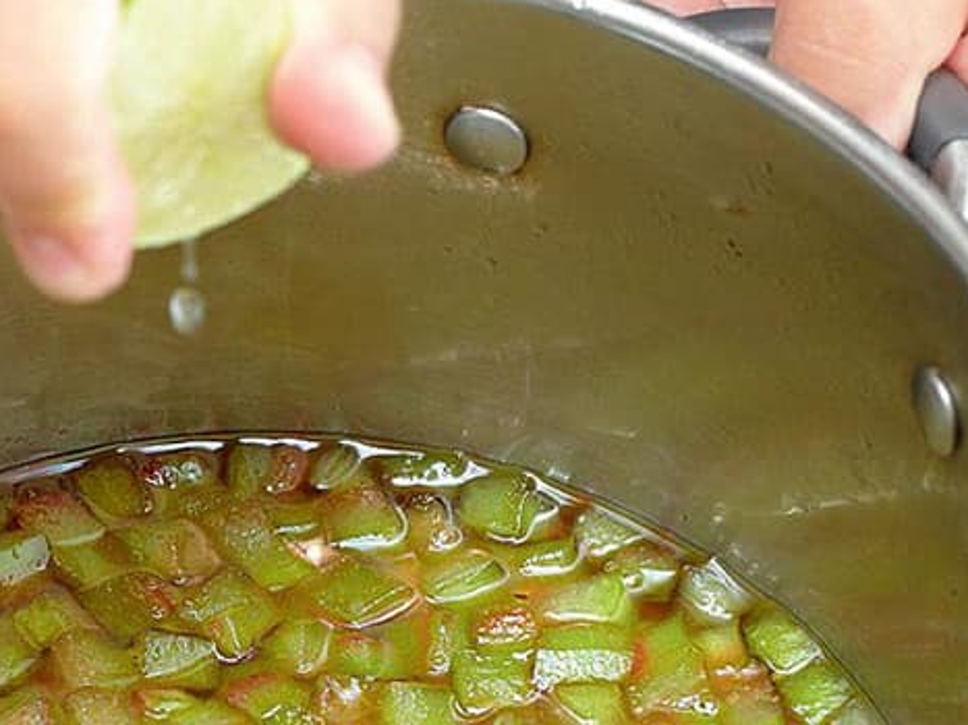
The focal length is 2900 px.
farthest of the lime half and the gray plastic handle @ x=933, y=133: The gray plastic handle
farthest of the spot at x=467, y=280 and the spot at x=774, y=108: The spot at x=467, y=280
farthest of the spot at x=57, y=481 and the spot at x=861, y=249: The spot at x=57, y=481
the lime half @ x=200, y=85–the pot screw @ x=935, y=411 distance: 177 millimeters
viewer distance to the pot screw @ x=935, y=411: 526 millimeters
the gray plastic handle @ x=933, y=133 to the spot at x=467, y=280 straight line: 121 millimeters
